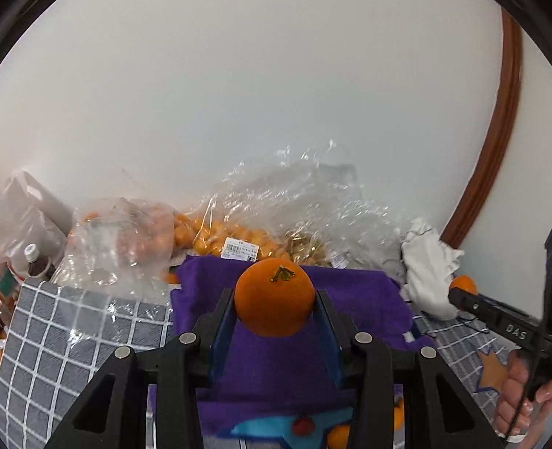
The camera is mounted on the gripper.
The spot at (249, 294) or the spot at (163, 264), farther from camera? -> The spot at (163, 264)
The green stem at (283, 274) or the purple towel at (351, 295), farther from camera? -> The purple towel
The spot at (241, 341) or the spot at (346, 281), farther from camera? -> The spot at (346, 281)
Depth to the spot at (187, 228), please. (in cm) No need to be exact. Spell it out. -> Thirty-eight centimetres
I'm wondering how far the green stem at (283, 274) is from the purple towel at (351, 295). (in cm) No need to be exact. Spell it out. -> Thirty centimetres
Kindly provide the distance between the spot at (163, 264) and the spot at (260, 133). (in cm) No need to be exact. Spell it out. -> Twenty-six centimetres
